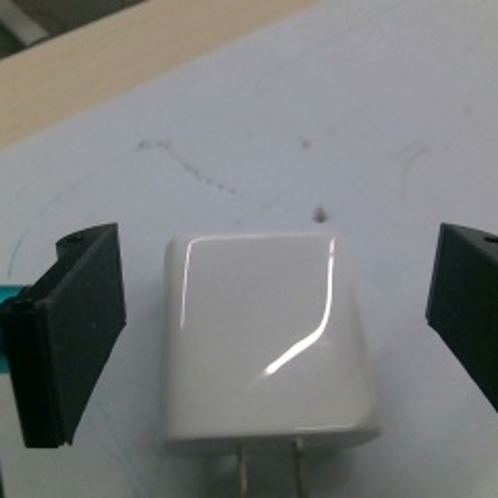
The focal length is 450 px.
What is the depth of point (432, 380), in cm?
12.2
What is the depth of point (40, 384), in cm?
7.0
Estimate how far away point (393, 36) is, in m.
0.201
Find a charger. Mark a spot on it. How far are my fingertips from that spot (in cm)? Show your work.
Where the fingertips would meet: pixel (275, 278), depth: about 11.4 cm
Charger: pixel (268, 378), depth: about 9.9 cm
Ahead = object depth - fingertip depth = 9.9 - 11.4 = -1.5 cm
Right of the fingertips: about -0.3 cm
Down from the fingertips: about 2.1 cm
Total distance = sqrt(ahead^2 + right^2 + down^2) = sqrt((-1.5)^2 + (-0.3)^2 + 2.1^2) = 2.6 cm
